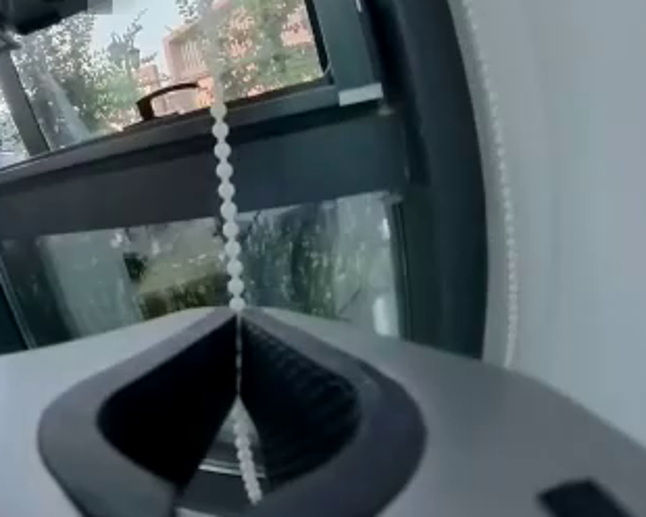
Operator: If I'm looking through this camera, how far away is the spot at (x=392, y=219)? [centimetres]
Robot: Roughly 36.7 centimetres
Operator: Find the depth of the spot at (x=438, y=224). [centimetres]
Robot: Roughly 20.8 centimetres
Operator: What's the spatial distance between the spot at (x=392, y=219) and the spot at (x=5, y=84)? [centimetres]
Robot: Roughly 77.8 centimetres
